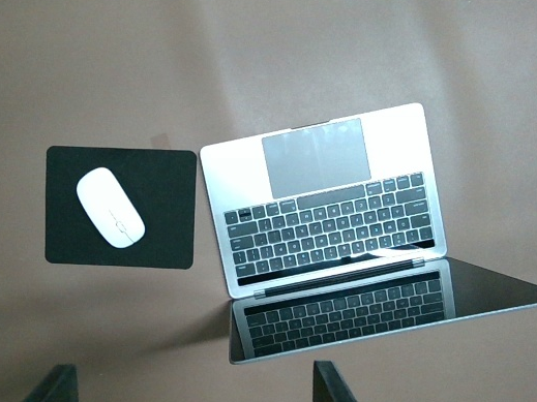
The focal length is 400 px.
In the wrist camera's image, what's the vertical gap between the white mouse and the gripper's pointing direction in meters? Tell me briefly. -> It's 0.04 meters up.
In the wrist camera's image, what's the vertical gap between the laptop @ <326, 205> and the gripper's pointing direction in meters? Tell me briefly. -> It's 0.05 meters up.
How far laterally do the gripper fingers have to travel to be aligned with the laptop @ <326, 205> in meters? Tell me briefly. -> 0.15 meters to the right to line up with the laptop @ <326, 205>.
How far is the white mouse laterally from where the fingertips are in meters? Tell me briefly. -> 0.14 meters to the left, approximately.
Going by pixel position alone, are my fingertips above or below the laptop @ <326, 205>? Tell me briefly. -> In the frame, the fingertips are below the laptop @ <326, 205>.
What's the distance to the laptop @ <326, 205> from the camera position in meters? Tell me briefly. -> Approximately 0.54 meters.
